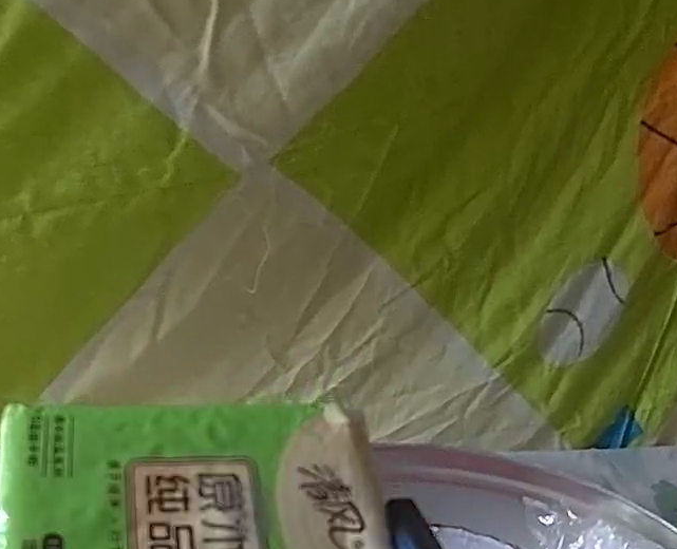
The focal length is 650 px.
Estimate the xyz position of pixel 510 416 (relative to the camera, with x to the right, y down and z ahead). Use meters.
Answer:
(0.113, 0.087, 0.400)

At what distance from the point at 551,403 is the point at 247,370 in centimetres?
20.0

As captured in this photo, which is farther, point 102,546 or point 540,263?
point 540,263

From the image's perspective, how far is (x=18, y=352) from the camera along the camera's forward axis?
1.024ft

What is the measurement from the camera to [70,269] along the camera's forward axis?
0.297 metres

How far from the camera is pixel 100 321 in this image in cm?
31.9

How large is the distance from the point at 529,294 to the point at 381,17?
182 mm

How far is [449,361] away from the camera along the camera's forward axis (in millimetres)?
382

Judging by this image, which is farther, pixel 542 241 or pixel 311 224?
pixel 542 241

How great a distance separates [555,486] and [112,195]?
24.2 centimetres

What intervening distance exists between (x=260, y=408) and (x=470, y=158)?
0.260 meters

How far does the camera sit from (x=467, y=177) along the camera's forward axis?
0.347 m

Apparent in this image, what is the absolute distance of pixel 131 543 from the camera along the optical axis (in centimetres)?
9.0

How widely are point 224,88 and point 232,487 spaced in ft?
0.712

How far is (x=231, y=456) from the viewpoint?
0.105 m

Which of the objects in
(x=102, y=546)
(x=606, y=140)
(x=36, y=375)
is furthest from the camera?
(x=606, y=140)

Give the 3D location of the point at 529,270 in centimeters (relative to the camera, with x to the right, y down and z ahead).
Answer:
(11.4, -0.4, 37.2)

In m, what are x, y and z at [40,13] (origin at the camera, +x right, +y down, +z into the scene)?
(-0.122, -0.118, 0.243)

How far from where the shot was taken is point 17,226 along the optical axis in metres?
0.277

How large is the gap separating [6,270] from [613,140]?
342 millimetres

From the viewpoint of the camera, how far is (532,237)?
0.367 metres

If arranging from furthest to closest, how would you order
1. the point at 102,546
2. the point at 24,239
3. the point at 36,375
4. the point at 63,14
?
the point at 36,375
the point at 24,239
the point at 63,14
the point at 102,546

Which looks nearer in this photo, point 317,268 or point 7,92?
point 7,92
